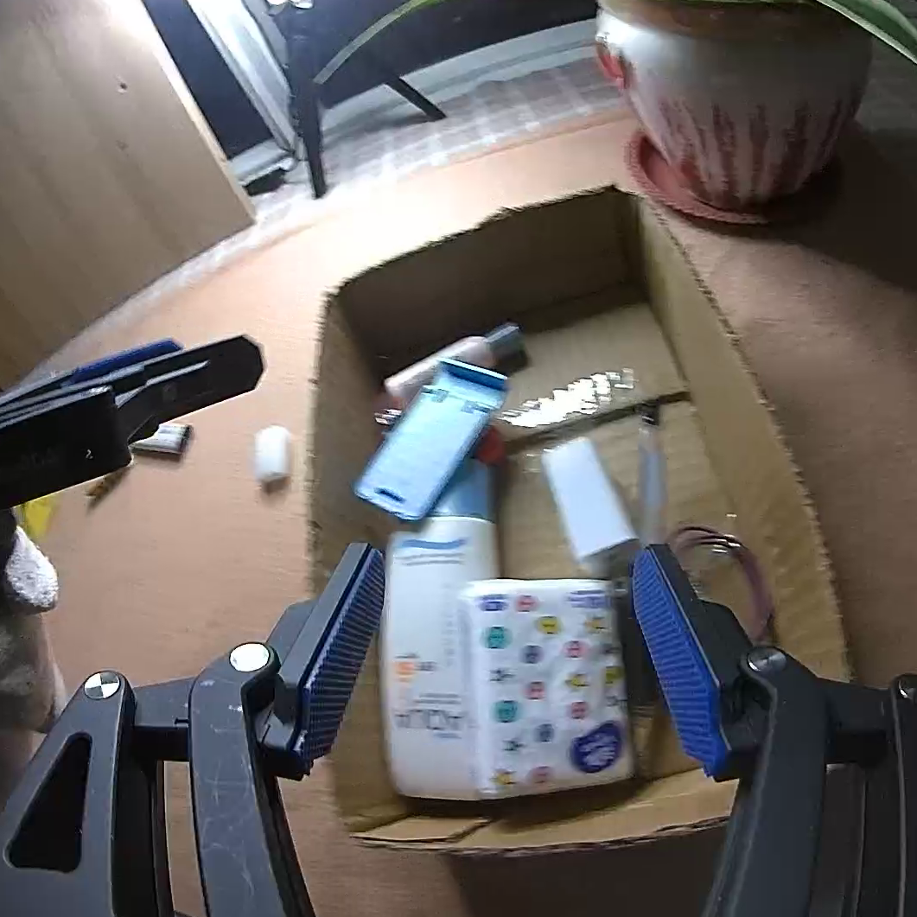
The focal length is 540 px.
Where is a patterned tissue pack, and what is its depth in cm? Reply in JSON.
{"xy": [548, 681], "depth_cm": 15.9}
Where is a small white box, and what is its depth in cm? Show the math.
Location: (585, 499)
Edges: (564, 443), (616, 575)
Size in pixels = sqrt((616 - 564)^2 + (575 - 443)^2) = 142 px
Actual size: about 5.5 cm
Depth = focal length * actual size / size in pixels = 540 * 5.5 / 142 = 20.9 cm
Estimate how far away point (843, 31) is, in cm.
16.5
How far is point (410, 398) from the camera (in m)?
0.266
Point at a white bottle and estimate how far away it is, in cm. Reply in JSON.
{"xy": [431, 646], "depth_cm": 18.6}
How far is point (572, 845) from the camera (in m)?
0.113
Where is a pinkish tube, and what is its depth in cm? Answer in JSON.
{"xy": [417, 374], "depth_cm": 26.6}
